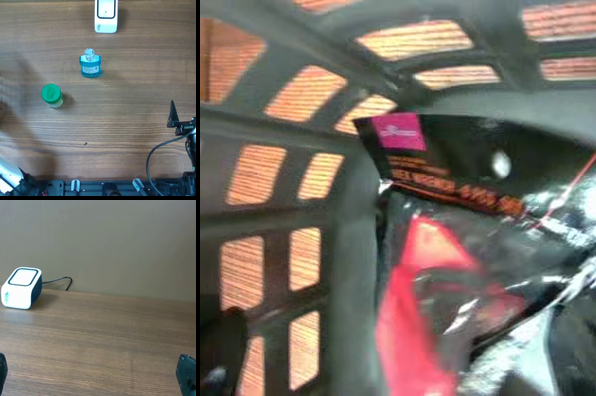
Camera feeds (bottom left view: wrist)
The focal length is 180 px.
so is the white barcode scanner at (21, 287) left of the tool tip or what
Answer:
yes
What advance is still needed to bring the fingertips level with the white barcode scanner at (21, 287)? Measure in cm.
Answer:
38.7 centimetres
